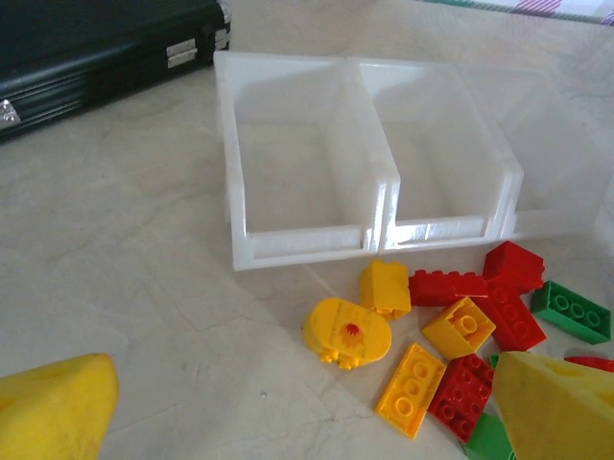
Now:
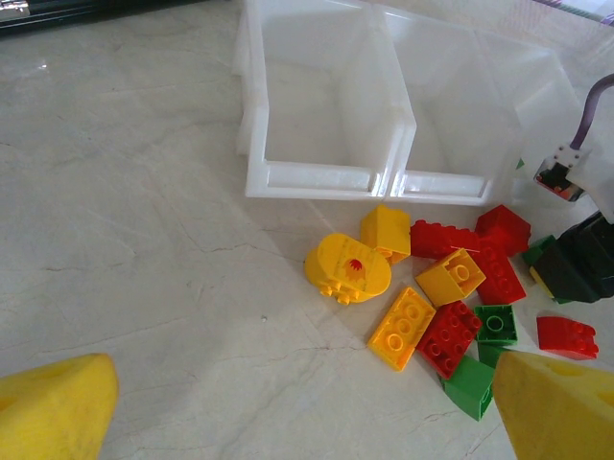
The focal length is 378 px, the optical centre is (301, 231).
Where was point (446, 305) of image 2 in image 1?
[457, 359]
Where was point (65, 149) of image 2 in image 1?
[59, 243]
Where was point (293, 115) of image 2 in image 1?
[280, 175]
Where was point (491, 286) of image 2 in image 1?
[505, 332]
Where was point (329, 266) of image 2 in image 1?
[324, 335]
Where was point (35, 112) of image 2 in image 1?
[29, 211]
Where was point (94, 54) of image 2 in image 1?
[83, 144]
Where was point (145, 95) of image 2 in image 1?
[133, 177]
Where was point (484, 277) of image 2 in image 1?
[493, 326]
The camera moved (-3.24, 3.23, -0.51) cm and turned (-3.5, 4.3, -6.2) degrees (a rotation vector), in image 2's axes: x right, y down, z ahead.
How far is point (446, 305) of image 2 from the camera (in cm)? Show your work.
In image 1: (457, 359)
Lens distortion: small
With the camera's turn undone = (457, 359) rotated by (3.5, -4.3, 6.2) degrees = (409, 345)
Disparity in y = 345 − 305 = 40 px
Pixels from centre = 345 − 231 = 114 px
Depth = (focal length × move down − pixels from centre × move ahead) / disparity = (378 × 3.23 − 114 × (-0.51)) / 40 = (1220.94 − (-58.14)) / 40 = 1279.08 / 40 = 32.0 cm
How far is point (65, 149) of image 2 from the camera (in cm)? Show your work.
In image 1: (59, 243)
Lens distortion: small
With the camera's turn undone = (59, 243) rotated by (3.5, -4.3, 6.2) degrees = (18, 191)
Disparity in x = 18 − 65 = -47 px
Pixels from centre = 18 − 301 = -283 px
Depth = (focal length × move right − pixels from centre × move ahead) / disparity = (378 × (-3.24) − (-283) × (-0.51)) / (-47) = (-1224.72 − 144.33) / (-47) = -1369.05 / (-47) = 29.1 cm
